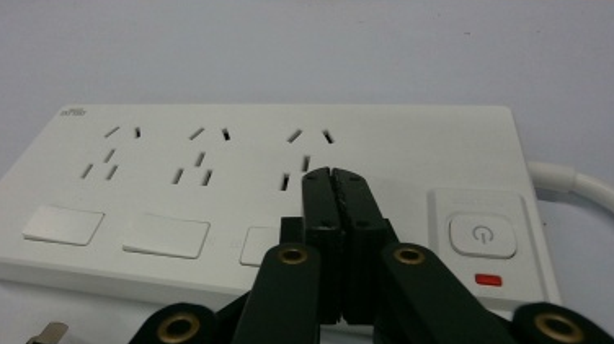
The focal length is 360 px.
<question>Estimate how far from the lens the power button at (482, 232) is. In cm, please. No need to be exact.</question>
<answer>10 cm</answer>
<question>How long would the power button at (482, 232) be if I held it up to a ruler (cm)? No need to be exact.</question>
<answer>2 cm</answer>
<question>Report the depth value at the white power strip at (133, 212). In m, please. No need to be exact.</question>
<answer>0.13 m</answer>
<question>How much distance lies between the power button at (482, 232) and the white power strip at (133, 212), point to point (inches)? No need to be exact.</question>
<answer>5 in</answer>
